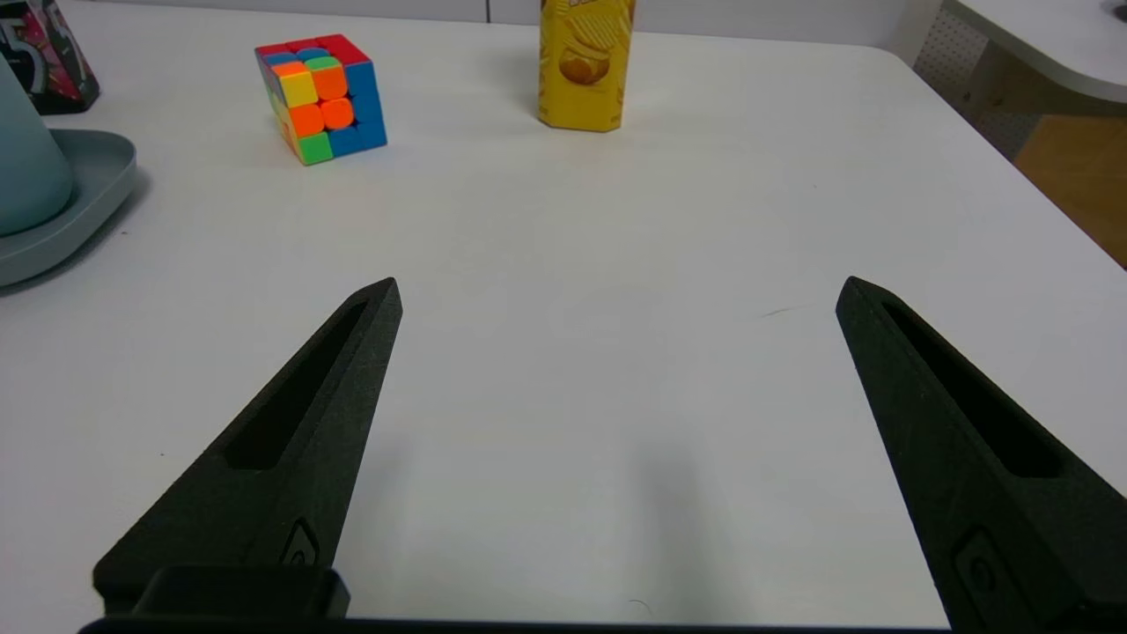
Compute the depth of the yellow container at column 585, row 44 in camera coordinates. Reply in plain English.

Roughly 36.4 centimetres from the viewpoint.

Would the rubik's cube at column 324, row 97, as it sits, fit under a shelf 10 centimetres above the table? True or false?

true

